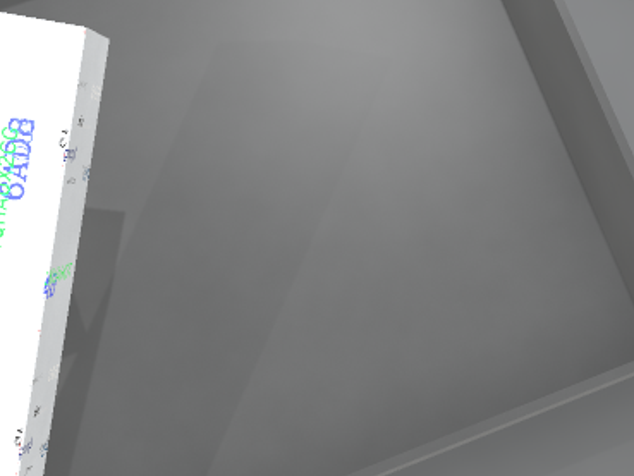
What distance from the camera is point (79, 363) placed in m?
0.503

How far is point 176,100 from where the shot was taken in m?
0.530

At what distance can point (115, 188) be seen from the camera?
20.52 inches

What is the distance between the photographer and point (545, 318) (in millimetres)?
494

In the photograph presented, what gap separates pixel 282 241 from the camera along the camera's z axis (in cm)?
51.0

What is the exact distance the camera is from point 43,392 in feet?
1.438
